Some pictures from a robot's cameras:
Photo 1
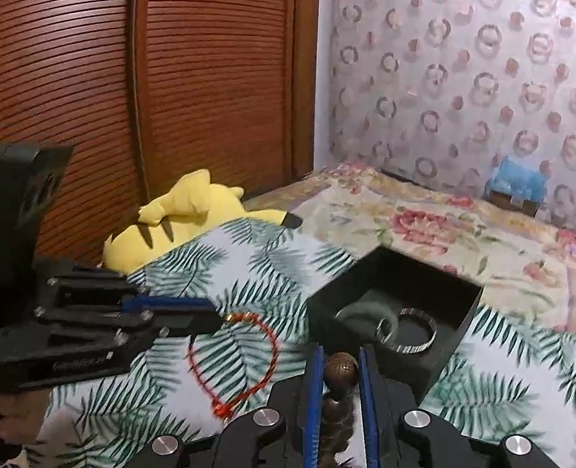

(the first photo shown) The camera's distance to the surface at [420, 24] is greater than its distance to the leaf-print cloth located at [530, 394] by fifty-eight inches.
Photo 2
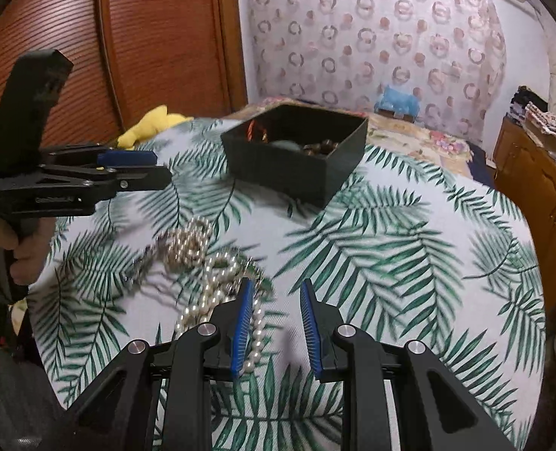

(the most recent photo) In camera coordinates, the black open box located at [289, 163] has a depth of eight inches.
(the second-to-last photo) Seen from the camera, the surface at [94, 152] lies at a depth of thirty-four inches.
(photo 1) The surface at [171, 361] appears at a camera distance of twelve inches.
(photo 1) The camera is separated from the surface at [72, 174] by thirty-two inches.
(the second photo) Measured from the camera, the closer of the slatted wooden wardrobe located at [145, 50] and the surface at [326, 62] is the slatted wooden wardrobe located at [145, 50].
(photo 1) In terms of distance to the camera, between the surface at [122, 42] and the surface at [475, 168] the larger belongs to the surface at [475, 168].
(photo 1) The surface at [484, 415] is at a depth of eight inches.
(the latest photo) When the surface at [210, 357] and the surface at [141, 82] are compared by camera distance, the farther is the surface at [141, 82].
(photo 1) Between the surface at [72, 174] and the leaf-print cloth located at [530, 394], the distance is forty-four inches.
